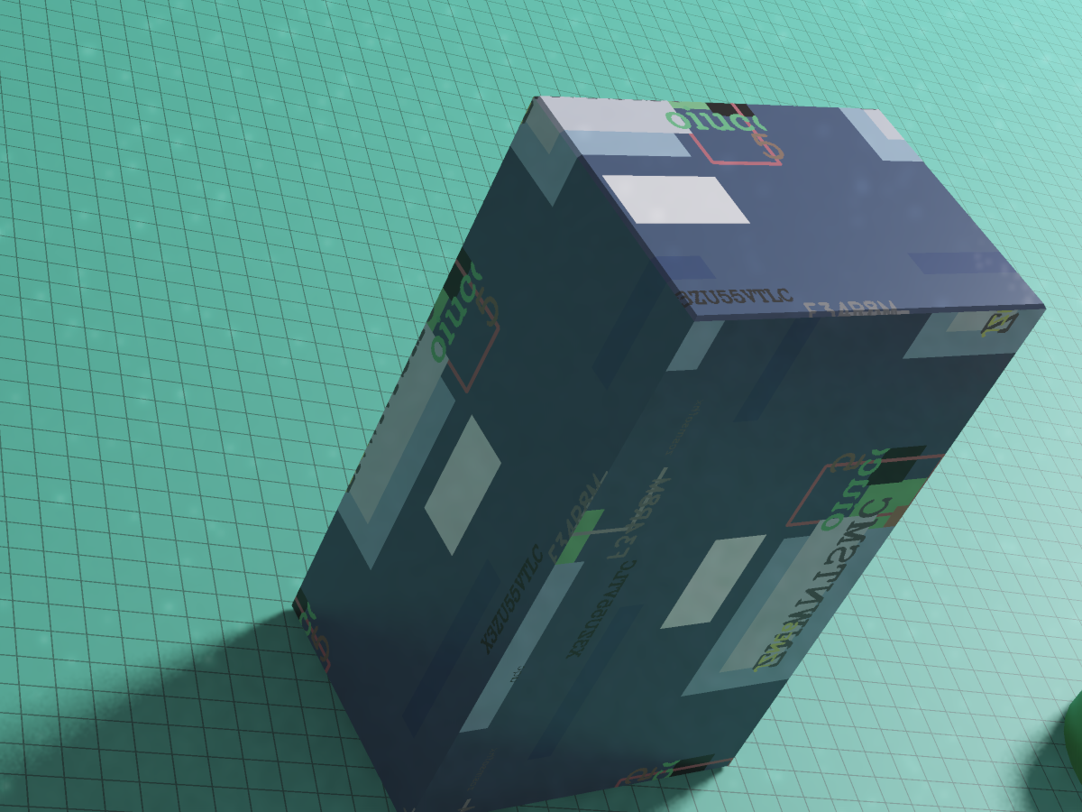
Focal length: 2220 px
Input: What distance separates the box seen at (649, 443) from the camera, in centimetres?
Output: 42.9 centimetres
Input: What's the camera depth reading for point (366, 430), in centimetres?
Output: 59.4 centimetres
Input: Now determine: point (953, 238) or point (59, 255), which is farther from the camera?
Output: point (59, 255)
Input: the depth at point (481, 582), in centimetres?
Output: 46.7 centimetres
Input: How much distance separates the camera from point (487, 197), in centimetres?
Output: 45.8 centimetres
